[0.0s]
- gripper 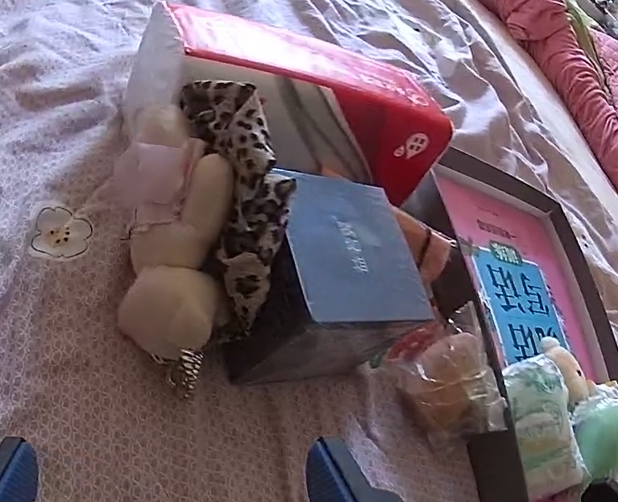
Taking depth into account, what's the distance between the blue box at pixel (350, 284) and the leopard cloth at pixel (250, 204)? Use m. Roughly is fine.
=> 0.05 m
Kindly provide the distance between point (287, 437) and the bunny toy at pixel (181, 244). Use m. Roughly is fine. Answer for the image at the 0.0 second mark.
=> 0.10 m
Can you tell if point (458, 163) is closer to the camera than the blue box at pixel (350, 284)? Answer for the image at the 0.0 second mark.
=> nope
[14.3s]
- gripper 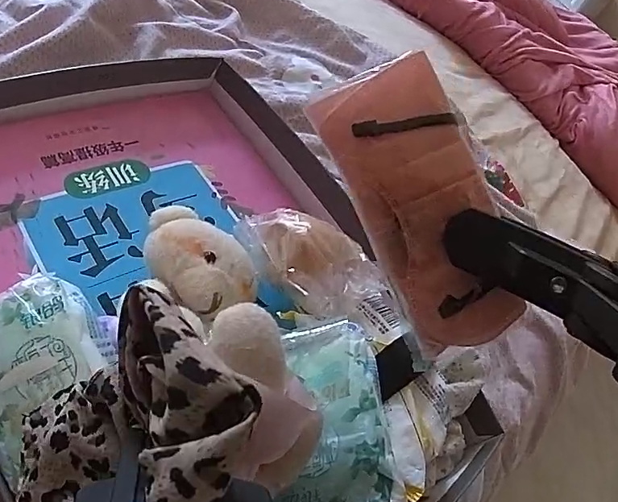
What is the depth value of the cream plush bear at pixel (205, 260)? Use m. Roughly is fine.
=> 0.20 m
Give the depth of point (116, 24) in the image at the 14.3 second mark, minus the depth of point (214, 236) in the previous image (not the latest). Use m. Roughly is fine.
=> 0.15 m
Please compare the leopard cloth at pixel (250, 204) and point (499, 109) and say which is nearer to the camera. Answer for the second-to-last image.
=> the leopard cloth at pixel (250, 204)
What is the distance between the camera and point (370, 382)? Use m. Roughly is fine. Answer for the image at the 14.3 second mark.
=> 0.19 m
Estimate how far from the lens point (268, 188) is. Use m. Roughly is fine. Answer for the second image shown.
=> 0.31 m
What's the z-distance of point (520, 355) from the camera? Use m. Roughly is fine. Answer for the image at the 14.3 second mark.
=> 0.35 m
